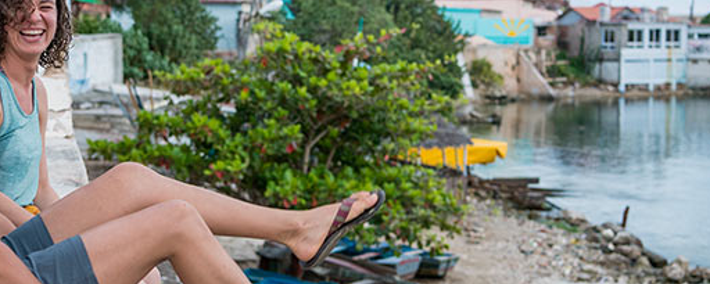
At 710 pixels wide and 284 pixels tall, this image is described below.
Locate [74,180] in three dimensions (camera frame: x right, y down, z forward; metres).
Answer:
(-1.53, 0.21, 5.21)

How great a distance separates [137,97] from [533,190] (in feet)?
35.6

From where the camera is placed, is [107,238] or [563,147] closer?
[107,238]

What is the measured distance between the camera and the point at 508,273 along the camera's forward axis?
14.4 meters

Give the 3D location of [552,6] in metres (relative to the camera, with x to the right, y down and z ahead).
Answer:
(14.56, -10.02, 72.64)

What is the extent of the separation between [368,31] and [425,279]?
808 inches

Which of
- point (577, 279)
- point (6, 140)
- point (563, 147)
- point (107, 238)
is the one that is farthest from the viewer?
point (563, 147)

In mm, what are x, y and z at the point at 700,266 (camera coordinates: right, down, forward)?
(6079, 2201, 17300)

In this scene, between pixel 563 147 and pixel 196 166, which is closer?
pixel 196 166

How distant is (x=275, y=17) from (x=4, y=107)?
2956cm

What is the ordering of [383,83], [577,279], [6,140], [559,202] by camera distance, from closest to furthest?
[6,140] < [383,83] < [577,279] < [559,202]

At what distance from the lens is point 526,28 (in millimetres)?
59833

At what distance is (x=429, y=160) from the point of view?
2150 centimetres

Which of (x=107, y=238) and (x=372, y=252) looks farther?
(x=372, y=252)

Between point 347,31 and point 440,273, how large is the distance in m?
19.8

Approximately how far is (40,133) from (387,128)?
618 cm

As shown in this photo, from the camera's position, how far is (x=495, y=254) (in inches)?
625

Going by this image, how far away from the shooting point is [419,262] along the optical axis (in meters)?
12.7

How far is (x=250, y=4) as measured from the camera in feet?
120

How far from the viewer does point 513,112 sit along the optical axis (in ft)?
161

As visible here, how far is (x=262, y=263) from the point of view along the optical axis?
10.6 meters

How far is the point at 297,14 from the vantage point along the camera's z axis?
108 ft

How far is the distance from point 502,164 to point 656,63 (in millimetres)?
33570
